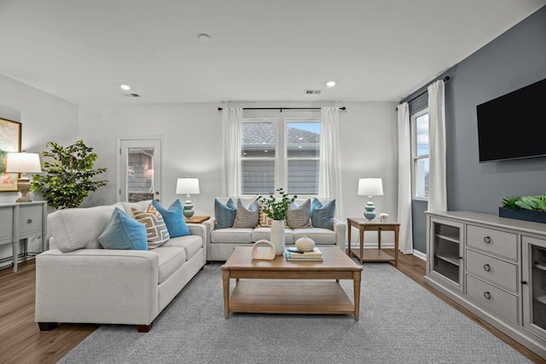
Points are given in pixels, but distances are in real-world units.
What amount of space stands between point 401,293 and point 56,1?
4.04 meters

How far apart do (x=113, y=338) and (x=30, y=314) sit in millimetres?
999

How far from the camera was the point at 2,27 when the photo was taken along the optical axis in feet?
8.83

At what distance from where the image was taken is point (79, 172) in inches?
184

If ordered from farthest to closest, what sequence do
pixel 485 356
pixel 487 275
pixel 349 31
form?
pixel 349 31
pixel 487 275
pixel 485 356

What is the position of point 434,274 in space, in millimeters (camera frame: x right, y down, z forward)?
(1726, 993, 3037)

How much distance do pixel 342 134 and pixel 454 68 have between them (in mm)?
1923

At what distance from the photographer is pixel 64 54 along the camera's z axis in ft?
10.7

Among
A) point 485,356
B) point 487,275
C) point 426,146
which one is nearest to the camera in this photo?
point 485,356

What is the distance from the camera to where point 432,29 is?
8.96 ft

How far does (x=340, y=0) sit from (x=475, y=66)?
6.32 feet

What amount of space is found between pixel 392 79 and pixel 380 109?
108cm

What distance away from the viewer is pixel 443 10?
2.43 m

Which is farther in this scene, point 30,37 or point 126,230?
point 30,37

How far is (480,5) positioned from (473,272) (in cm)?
225

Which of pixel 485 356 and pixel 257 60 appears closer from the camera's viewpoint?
pixel 485 356

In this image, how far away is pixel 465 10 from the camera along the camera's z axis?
7.98ft

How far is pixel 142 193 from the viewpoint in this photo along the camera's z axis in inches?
206

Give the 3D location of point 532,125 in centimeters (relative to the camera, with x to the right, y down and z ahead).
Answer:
(221, -48, 242)

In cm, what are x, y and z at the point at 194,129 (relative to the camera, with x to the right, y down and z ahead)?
(-143, -96, 515)

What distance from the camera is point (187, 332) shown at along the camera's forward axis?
2090 mm

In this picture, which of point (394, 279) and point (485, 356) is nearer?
point (485, 356)

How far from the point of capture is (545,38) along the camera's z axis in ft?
7.83
